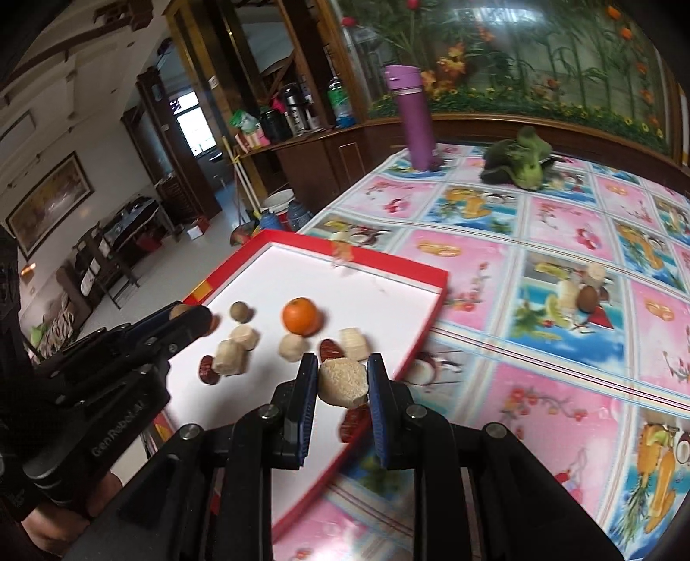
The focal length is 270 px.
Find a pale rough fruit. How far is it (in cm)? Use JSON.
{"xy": [343, 386], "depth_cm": 10.7}
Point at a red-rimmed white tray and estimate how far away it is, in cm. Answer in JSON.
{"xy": [391, 297], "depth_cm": 24.2}
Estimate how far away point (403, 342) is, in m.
0.204
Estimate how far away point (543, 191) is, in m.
0.306
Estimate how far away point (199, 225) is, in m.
2.819
